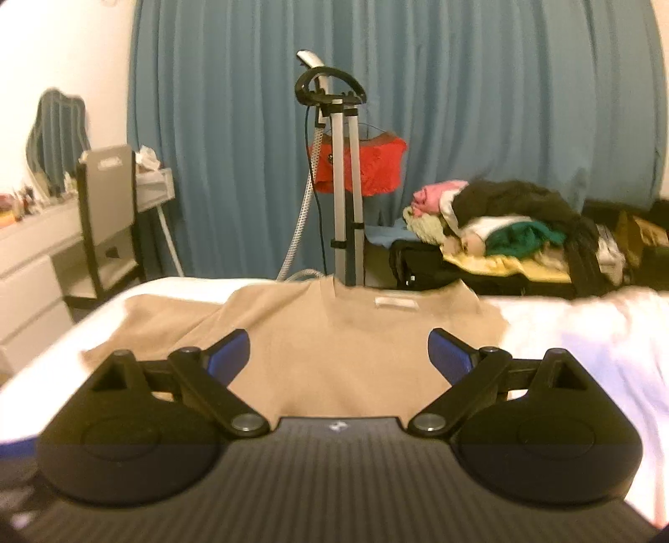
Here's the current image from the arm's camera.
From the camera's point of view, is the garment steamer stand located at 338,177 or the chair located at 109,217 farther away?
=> The chair
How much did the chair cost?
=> I can't tell the chair's price from a photo.
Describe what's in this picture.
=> An open black gripper faces a tan shirt laid on a bed, with a garment steamer, a pile of clothes, a desk with a chair and mirror, and blue curtains behind it.
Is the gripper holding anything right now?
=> No, its jaws are open with nothing gripped between them.
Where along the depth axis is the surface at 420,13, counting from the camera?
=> 99.5 centimetres
